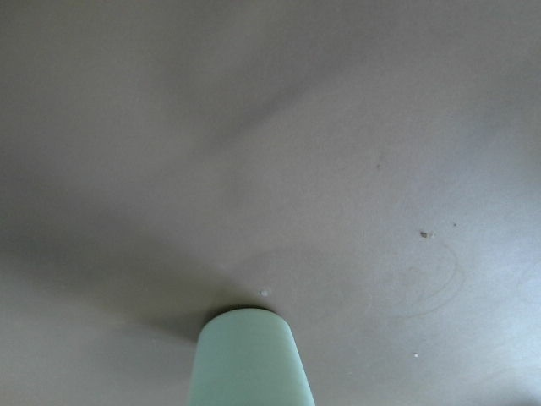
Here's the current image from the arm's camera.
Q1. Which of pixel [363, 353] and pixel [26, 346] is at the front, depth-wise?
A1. pixel [26, 346]

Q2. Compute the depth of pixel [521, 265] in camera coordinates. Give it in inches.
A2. 9.2 inches

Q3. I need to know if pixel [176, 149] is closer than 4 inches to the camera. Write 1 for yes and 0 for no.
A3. 0

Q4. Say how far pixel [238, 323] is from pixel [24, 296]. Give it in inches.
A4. 4.5 inches

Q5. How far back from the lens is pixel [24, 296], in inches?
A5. 8.2 inches

